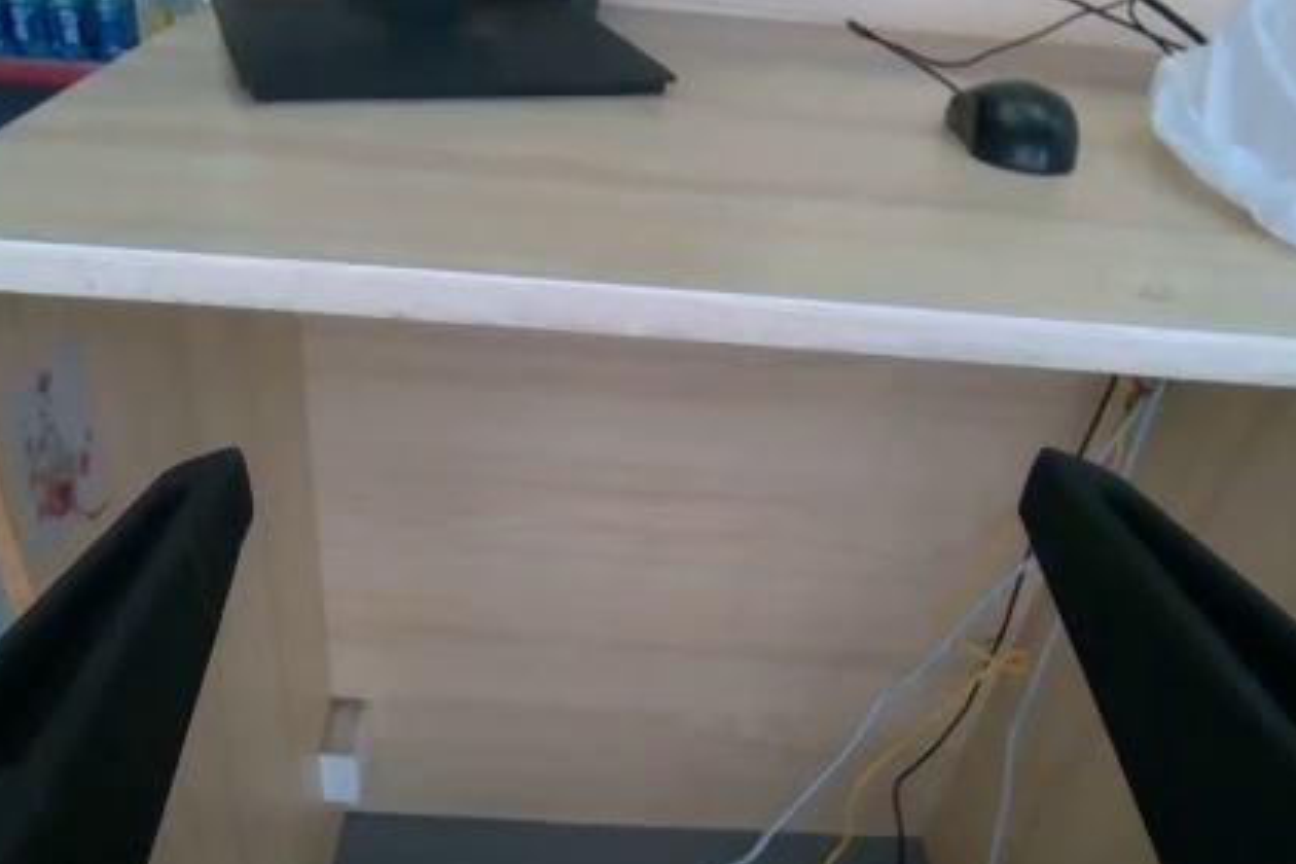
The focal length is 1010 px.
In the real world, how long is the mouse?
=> 2.4in
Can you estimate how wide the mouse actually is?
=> 1.7in
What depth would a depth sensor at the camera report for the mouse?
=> 19.2in
